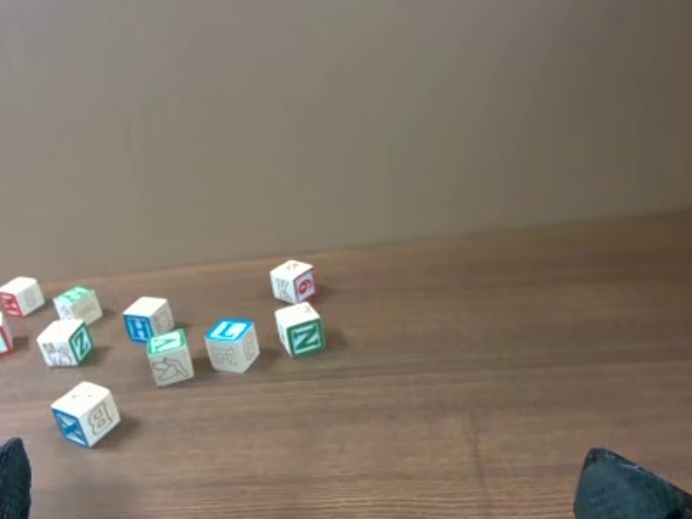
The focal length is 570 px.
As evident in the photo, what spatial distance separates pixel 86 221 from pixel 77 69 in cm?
16.6

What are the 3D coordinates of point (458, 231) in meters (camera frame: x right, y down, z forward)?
(0.121, -0.030, 0.630)

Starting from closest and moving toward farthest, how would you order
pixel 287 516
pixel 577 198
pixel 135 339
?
pixel 287 516 < pixel 135 339 < pixel 577 198

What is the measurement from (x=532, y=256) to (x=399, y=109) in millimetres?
194

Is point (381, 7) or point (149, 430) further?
point (381, 7)

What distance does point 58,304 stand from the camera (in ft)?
1.734

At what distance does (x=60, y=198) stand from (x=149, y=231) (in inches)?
4.06

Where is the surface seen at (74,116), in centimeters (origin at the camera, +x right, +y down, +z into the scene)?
(-28.1, -14.8, 56.7)

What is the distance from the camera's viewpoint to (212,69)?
550 millimetres

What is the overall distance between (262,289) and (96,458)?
24.2 cm

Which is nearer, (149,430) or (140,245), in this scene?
(149,430)

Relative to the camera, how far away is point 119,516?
0.321 meters

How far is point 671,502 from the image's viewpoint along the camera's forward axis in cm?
7.5

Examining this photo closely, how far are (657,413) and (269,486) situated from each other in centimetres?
24.0

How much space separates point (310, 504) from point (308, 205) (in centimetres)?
35.7

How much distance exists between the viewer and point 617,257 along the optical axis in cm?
54.2

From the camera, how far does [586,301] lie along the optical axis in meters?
0.482

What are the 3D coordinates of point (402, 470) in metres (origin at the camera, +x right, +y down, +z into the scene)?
(0.033, 0.124, 0.334)

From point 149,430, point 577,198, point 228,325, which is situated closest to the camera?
point 149,430

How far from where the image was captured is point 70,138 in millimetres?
577

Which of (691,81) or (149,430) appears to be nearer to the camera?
(149,430)

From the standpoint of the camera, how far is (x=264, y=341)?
1.567ft

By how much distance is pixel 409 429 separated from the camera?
1.200 ft
